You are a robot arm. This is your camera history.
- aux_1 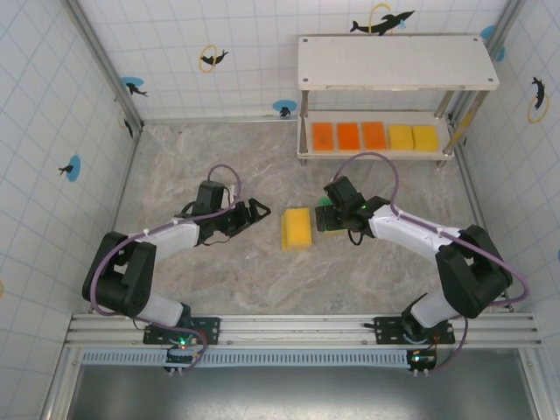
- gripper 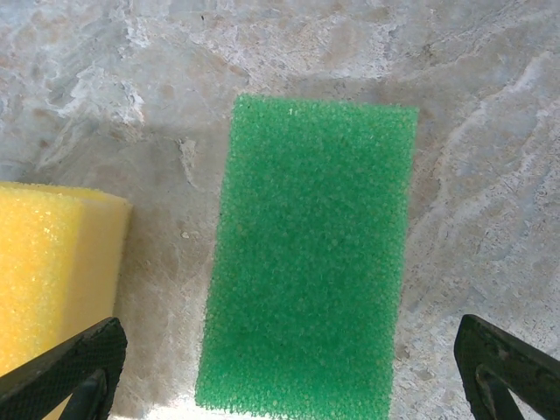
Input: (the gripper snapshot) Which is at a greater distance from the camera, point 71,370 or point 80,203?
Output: Point 80,203
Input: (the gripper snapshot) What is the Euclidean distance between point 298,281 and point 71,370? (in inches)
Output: Around 2.8 inches
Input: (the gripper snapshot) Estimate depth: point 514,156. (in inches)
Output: Around 6.2 inches
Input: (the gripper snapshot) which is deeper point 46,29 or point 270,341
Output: Point 46,29
